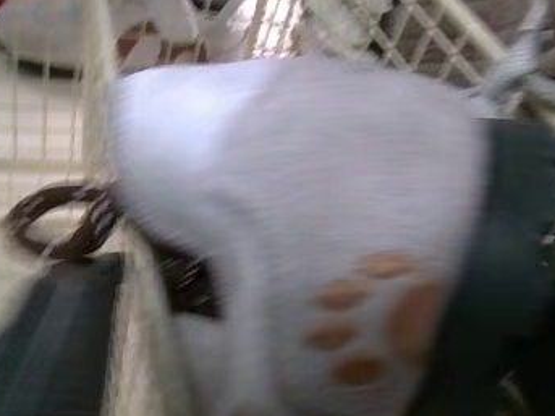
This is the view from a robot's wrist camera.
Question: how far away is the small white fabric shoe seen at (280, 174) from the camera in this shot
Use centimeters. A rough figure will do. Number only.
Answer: 8

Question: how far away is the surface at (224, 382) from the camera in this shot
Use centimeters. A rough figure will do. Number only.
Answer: 8

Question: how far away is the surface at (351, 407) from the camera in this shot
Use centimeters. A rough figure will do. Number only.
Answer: 8

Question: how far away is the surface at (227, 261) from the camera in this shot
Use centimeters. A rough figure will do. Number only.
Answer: 8

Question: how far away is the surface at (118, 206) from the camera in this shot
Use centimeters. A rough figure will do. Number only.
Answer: 9

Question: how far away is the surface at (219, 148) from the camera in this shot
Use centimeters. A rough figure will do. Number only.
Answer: 8

